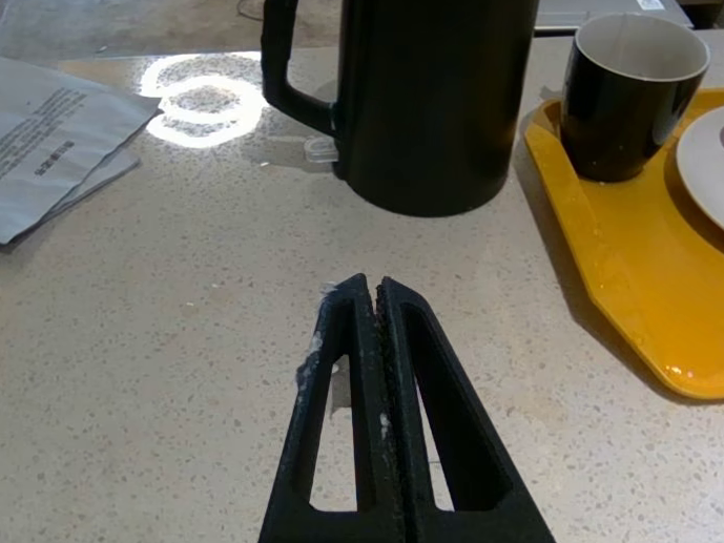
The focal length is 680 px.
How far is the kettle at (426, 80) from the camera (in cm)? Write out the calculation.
True size: about 17.6 cm
Edges: (263, 80), (522, 80)
Apparent size = 522 - 263 = 259 px
Distance from the camera = focal length * true size / apparent size = 680 * 17.6 / 259 = 46.2 cm
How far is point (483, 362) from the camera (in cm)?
42.3
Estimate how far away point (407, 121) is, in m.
0.454
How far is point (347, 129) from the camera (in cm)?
49.4
